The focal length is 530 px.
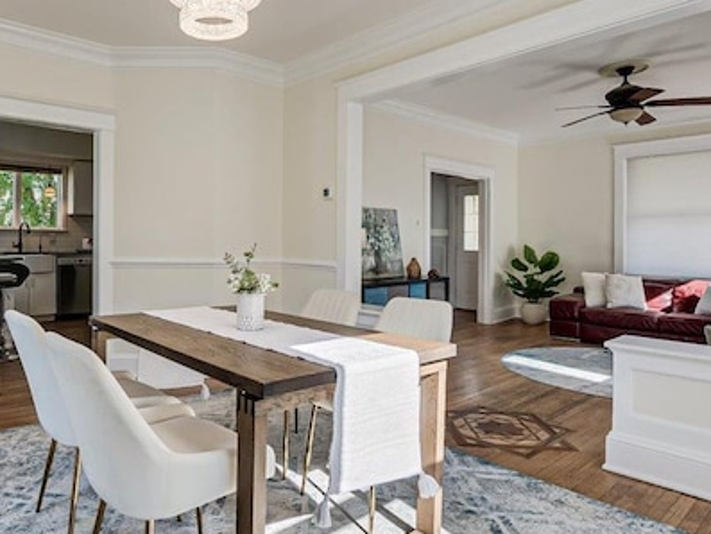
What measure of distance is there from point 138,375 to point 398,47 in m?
3.18

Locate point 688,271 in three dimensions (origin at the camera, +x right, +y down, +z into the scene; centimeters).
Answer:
(392, 3, 695)

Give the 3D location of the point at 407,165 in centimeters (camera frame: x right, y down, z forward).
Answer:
(60, -124, 649)

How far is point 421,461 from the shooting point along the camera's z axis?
209 centimetres

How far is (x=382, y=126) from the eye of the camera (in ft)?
20.1

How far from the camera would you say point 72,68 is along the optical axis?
391 centimetres

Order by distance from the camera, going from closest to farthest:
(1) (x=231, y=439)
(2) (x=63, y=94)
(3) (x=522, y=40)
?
(1) (x=231, y=439) < (3) (x=522, y=40) < (2) (x=63, y=94)

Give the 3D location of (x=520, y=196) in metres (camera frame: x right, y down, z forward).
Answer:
(2.42, -1.09, 8.31)

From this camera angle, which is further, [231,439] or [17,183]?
[17,183]

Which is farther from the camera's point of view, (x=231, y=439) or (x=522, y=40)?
(x=522, y=40)

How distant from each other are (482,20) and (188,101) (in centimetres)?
238

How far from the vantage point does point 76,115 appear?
3913mm

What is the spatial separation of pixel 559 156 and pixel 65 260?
7033 millimetres

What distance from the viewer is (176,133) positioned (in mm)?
4272

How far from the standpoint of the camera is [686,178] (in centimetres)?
692

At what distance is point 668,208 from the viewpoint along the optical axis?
278 inches

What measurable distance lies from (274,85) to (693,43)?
133 inches

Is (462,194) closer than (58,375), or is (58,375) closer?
(58,375)

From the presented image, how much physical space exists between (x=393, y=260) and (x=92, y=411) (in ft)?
16.9

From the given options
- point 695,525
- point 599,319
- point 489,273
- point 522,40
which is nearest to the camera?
point 695,525

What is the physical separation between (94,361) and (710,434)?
2728 millimetres

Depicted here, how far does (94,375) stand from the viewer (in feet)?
4.37

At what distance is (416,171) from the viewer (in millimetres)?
6622
